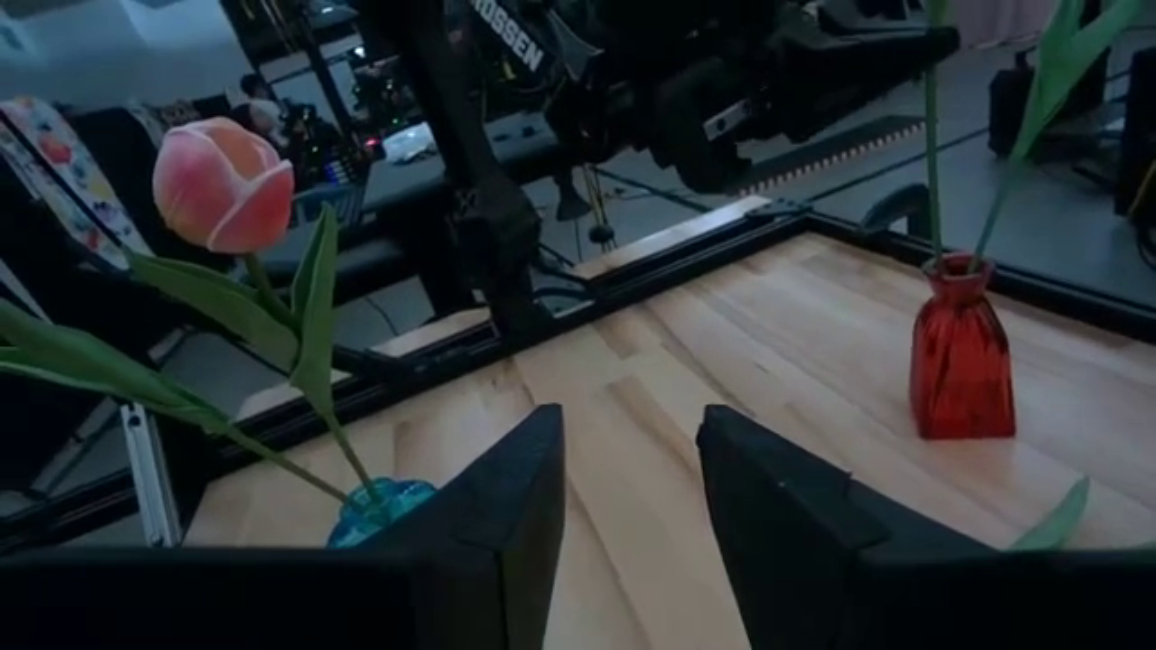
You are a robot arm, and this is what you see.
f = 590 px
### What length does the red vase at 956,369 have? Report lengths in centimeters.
11.5 cm end to end.

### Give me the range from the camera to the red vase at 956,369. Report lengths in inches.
Approximately 13.9 in.

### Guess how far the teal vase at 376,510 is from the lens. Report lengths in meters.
I'd estimate 0.329 m.

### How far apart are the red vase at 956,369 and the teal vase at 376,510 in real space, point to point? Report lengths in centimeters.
My estimate is 35.0 cm.

